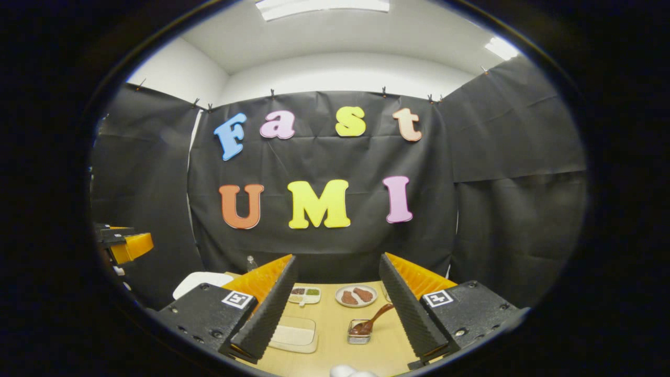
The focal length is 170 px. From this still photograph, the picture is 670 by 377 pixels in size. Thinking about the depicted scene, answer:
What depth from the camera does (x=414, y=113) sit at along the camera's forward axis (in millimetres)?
1100

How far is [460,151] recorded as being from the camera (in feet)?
3.055

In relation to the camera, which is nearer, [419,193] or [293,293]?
[293,293]

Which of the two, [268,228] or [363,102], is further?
[363,102]

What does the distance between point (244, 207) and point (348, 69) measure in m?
1.554

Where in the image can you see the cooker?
(201,281)

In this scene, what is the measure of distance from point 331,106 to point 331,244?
1.051m

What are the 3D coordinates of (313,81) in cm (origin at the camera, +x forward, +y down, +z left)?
(109.9, -102.7, 19.0)

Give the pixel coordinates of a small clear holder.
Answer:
[359, 331]

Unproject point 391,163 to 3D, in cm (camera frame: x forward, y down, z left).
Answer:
(102.7, -20.7, -34.7)

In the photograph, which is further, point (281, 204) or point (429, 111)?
point (429, 111)

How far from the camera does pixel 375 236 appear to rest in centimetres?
95.0

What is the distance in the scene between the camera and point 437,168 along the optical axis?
1029 millimetres

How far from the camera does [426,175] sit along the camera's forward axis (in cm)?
102.8

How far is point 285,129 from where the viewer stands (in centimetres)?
98.4

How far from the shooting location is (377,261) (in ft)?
3.068

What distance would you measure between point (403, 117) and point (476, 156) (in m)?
0.627

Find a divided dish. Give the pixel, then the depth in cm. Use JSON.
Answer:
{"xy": [304, 296], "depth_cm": 65.9}

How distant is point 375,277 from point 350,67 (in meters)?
1.953

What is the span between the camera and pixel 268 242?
0.886 m
